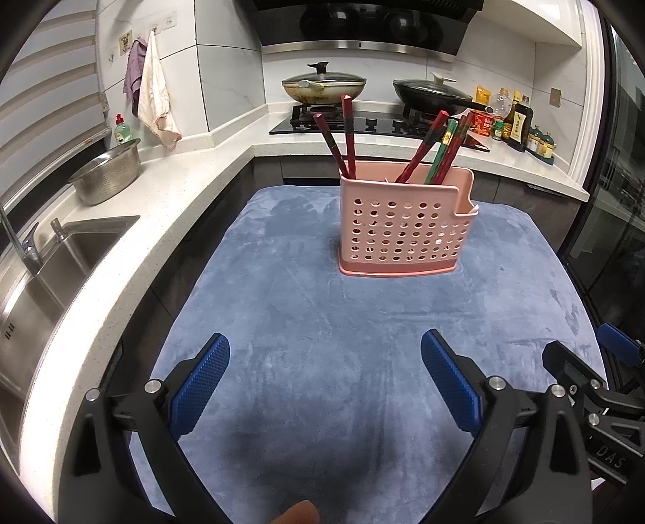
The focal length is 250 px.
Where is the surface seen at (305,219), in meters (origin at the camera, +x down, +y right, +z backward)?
(-0.078, -0.032, -0.451)

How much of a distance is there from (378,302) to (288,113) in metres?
1.057

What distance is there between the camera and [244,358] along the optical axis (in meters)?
0.263

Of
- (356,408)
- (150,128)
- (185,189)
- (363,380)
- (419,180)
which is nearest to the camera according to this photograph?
(356,408)

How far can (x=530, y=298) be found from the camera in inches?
11.65

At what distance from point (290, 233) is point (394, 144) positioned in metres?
0.425

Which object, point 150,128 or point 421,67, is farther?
point 421,67

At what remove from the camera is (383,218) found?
0.922 ft

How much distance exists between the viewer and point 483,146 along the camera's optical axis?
67.9 cm

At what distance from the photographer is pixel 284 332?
0.288 metres

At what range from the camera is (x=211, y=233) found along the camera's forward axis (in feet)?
1.681

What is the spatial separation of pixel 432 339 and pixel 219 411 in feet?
0.769

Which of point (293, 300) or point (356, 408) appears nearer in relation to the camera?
point (356, 408)

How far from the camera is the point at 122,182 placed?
502mm

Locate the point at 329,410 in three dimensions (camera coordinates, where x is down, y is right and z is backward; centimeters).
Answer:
(15.1, 0.7, -22.0)

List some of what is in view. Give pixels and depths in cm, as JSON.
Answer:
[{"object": "blue cloth", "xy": [322, 322], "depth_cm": 29.7}]

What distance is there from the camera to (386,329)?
0.287 meters

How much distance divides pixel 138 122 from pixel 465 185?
97.4 centimetres
